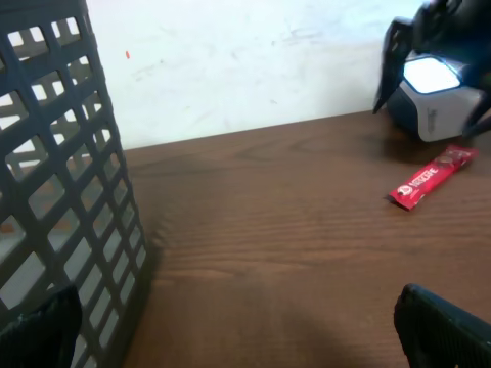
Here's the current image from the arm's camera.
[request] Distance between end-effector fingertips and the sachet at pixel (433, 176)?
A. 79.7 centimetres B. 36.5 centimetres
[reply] B
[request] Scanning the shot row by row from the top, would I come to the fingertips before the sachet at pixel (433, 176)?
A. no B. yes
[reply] A
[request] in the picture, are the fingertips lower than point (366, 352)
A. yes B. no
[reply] B
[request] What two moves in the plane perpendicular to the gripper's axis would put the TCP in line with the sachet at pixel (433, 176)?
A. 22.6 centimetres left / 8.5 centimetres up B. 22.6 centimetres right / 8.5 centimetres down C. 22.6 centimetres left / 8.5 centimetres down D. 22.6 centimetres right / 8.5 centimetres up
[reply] B
